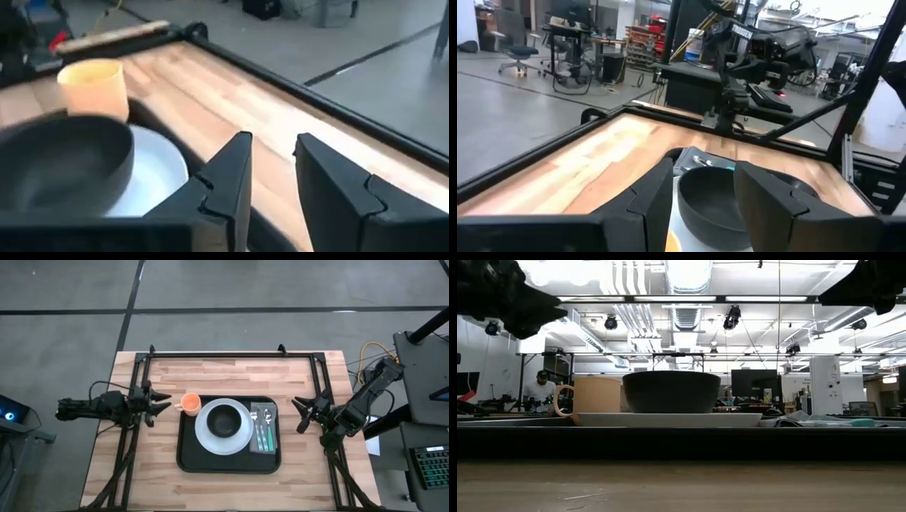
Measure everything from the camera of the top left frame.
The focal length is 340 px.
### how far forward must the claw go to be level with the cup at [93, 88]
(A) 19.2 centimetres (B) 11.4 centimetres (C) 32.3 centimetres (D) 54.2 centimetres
C

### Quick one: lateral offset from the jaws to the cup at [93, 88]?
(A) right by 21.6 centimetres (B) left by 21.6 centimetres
B

